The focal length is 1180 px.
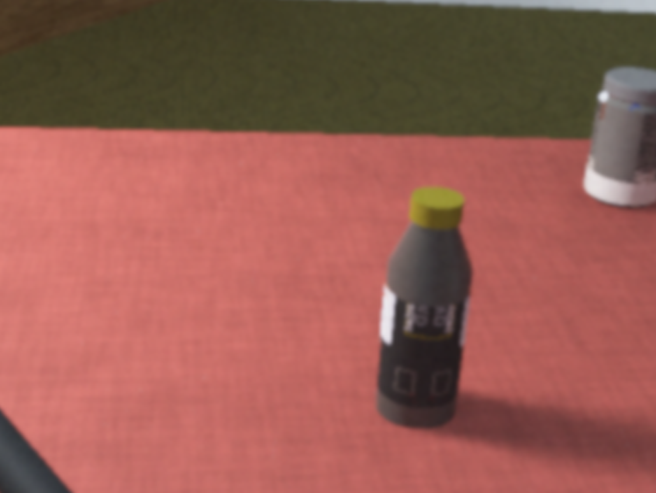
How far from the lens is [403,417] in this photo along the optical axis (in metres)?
0.700

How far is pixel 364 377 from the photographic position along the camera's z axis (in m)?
0.750

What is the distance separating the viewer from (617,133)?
0.991m

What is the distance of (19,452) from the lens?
48.1cm

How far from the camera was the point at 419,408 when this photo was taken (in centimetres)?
69.5

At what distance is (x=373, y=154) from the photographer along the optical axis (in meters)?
1.100
